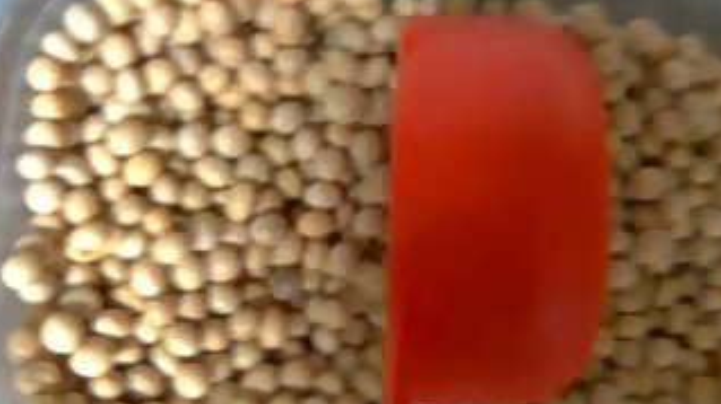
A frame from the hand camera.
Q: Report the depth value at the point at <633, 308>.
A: 14.2 cm
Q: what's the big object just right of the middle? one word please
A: scoop
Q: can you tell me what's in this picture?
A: a red scoop is resting on a lot of small, round, tan beans in a clear container.
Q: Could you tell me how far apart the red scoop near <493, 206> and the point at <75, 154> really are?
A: 7.3 cm
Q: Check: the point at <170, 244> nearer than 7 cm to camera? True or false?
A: False
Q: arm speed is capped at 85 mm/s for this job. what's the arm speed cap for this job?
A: 85 mm/s
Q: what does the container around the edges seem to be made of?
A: it looks like clear plastic.
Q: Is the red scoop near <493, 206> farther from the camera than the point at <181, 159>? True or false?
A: False
